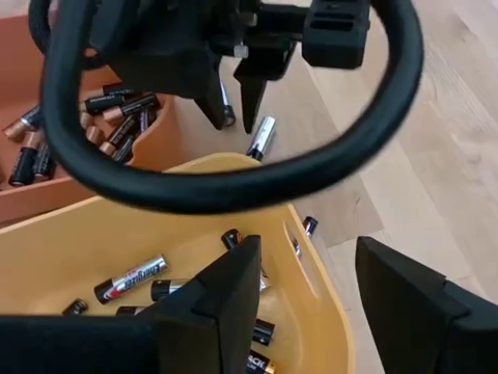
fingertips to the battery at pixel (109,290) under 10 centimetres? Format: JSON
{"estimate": false}

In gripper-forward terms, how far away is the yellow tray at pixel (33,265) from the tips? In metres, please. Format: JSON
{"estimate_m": 0.076}

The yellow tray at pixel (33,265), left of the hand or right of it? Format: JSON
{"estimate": "left"}

